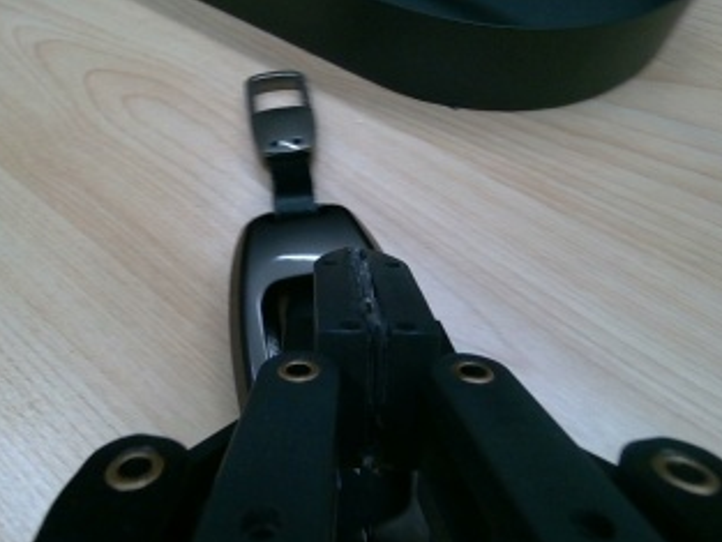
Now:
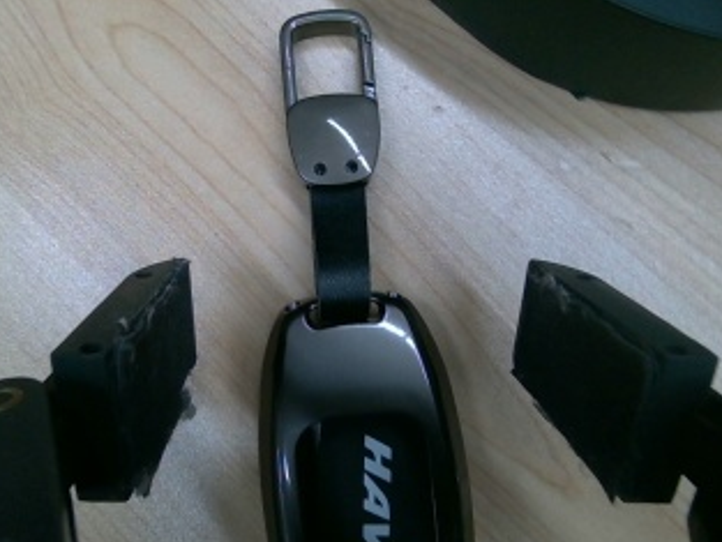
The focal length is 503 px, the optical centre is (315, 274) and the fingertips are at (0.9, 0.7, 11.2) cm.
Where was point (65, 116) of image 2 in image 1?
[86, 146]
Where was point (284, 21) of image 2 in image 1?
[245, 80]
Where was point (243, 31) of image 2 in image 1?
[218, 92]
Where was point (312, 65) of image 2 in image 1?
[267, 106]
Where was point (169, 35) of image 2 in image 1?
[165, 98]
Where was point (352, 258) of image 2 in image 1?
[300, 190]
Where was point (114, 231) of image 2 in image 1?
[117, 212]
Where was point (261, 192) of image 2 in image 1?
[233, 178]
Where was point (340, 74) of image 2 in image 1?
[286, 105]
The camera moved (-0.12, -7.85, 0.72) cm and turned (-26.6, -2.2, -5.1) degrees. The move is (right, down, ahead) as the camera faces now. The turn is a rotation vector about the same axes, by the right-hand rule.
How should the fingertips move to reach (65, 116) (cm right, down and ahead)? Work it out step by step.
Same point in image 1: (86, 146)
Lens distortion: small
Without the rotation = (86, 146) rotated by (26.6, 2.2, 5.1) degrees = (74, -183)
Shift in y = -183 - 116 = -299 px
Pixels from centre = -183 - 274 = -457 px
Depth = (focal length * move down - pixels from centre * move ahead) / shift = (503 * (-7.85) - (-457) * 0.72) / (-299) = (-3948.55 - (-329.04)) / (-299) = -3619.51 / (-299) = 12.1 cm
Right of the camera = (x - centre x) * depth / focal length = (65 - 315) * 12.1 / 503 = -6.0 cm
Down from the camera = (y - centre y) * depth / focal length = (116 - 274) * 12.1 / 503 = -3.8 cm
Offset = (right, down, depth) - fingertips = (-6.0, -3.8, 12.1) - (0.9, 0.7, 11.2) = (-6.9, -4.5, 0.9) cm
Between the fingers? no
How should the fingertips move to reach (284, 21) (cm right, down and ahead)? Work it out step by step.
Same point in image 1: (245, 80)
Lens distortion: small
Without the rotation = (245, 80) rotated by (26.6, 2.2, 5.1) degrees = (279, -284)
Shift in y = -284 - 21 = -305 px
Pixels from centre = -284 - 274 = -558 px
Depth = (focal length * move down - pixels from centre * move ahead) / shift = (503 * (-7.85) - (-558) * 0.72) / (-305) = (-3948.55 - (-401.76)) / (-305) = -3546.79 / (-305) = 11.6 cm
Right of the camera = (x - centre x) * depth / focal length = (284 - 315) * 11.6 / 503 = -0.7 cm
Down from the camera = (y - centre y) * depth / focal length = (21 - 274) * 11.6 / 503 = -5.8 cm
Offset = (right, down, depth) - fingertips = (-0.7, -5.8, 11.6) - (0.9, 0.7, 11.2) = (-1.6, -6.5, 0.4) cm
Between the fingers? no
